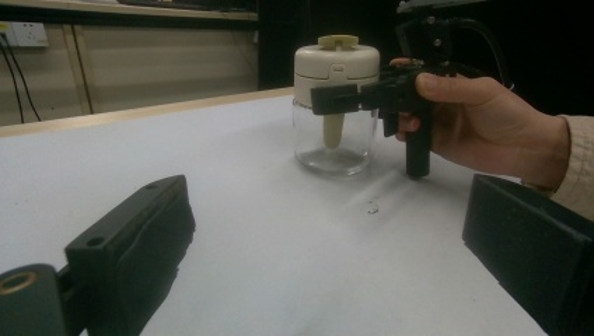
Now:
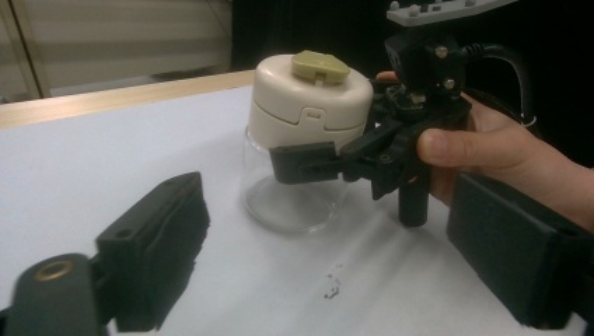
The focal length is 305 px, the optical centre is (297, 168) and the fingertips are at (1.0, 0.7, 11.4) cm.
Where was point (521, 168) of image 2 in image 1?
[495, 102]
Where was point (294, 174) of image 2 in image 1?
[328, 106]
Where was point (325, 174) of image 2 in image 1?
[350, 104]
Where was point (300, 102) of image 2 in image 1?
[327, 63]
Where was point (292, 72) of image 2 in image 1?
[319, 47]
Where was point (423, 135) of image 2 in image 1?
[419, 76]
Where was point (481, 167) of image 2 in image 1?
[464, 104]
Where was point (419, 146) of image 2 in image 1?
[416, 82]
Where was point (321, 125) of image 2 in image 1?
[344, 76]
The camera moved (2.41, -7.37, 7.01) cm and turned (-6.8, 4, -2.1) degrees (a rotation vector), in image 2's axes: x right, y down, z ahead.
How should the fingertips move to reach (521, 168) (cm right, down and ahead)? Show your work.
Match in image 1: (495, 102)
Lens distortion: small
With the camera's turn undone = (495, 102) rotated by (6.8, -4, 2.1) degrees = (474, 74)
Disparity in y = 74 - 168 = -94 px
Pixels from centre = 74 - 168 = -94 px
Depth = (focal length * move down - pixels from centre * move ahead) / disparity = (305 * (-7.37) - (-94) * 7.01) / (-94) = (-2247.85 - (-658.94)) / (-94) = -1588.91 / (-94) = 16.9 cm
Right of the camera ~ 12.6 cm
Down from the camera ~ 0.0 cm
From the fingertips = (right, down, depth) - fingertips = (12.6, 0.0, 16.9) - (1.0, 0.7, 11.4) = (11.6, -0.7, 5.5) cm
Would closing now pinch that exact spot? no
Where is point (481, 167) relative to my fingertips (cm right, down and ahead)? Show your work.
Match in image 1: (464, 104)
Lens distortion: small
With the camera's turn undone = (464, 104) rotated by (6.8, -4, 2.1) degrees = (445, 74)
Disparity in y = 74 - 167 = -93 px
Pixels from centre = 74 - 168 = -94 px
Depth = (focal length * move down - pixels from centre * move ahead) / disparity = (305 * (-7.37) - (-94) * 7.01) / (-93) = (-2247.85 - (-658.94)) / (-93) = -1588.91 / (-93) = 17.1 cm
Right of the camera = (x - centre x) * depth / focal length = (481 - 297) * 17.1 / 305 = 10.3 cm
Down from the camera = (y - centre y) * depth / focal length = (167 - 168) * 17.1 / 305 = -0.1 cm
From the fingertips = (right, down, depth) - fingertips = (10.3, -0.1, 17.1) - (1.0, 0.7, 11.4) = (9.3, -0.8, 5.7) cm
Would closing now pinch that exact spot? no
